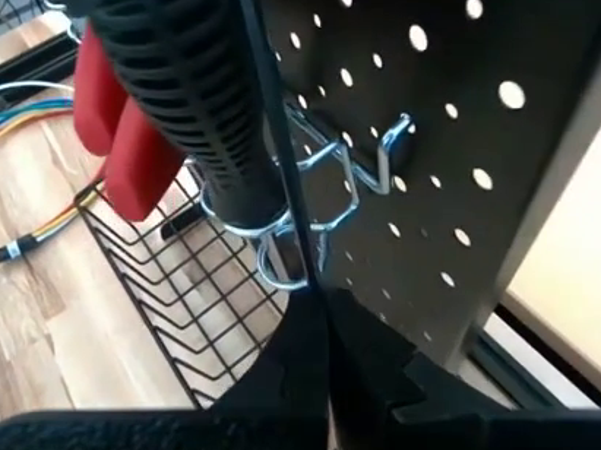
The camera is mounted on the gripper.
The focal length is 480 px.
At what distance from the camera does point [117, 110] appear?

0.141 m

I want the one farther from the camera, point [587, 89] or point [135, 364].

point [135, 364]

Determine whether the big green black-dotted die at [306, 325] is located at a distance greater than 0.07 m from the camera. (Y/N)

This photo doesn't show any big green black-dotted die.

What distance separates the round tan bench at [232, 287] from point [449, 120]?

I can't see the round tan bench here.

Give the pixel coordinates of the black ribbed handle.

[183, 92]

